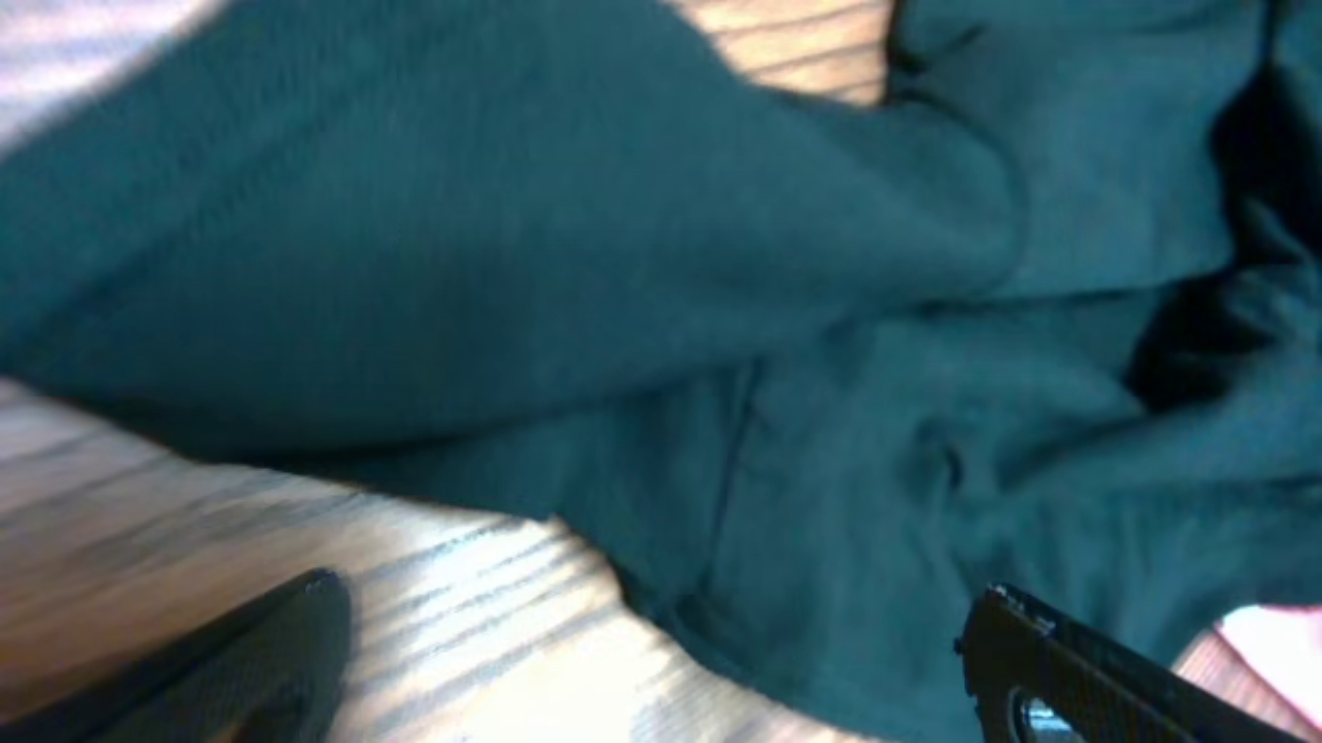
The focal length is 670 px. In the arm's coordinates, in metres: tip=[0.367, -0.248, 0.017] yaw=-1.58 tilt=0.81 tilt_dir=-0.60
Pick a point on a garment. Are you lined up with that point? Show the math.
Garment: at (878, 353)
Going straight down, the gripper lands at: (578, 588)
Gap right in the picture ~ 0.072 m
Gap up in the picture ~ 0.050 m
Picture right, in the arm's axes = (cos(yaw), sin(yaw)) = (cos(-1.58), sin(-1.58)) = (-0.009, -1.000)
Picture up, in the arm's axes = (-sin(yaw), cos(yaw)) = (1.000, -0.009)
Move = gap right * picture right + gap up * picture up = 0.072 * (-0.009, -1.000) + 0.050 * (1.000, -0.009) = (0.049, -0.072) m
Target = tip + move = (0.367, -0.248) + (0.049, -0.072) = (0.416, -0.320) m
Length of the move = sqrt(0.049**2 + (-0.072)**2) = 0.087 m
Lined up (within 0.02 m)? 0.087 >= 0.02, so no
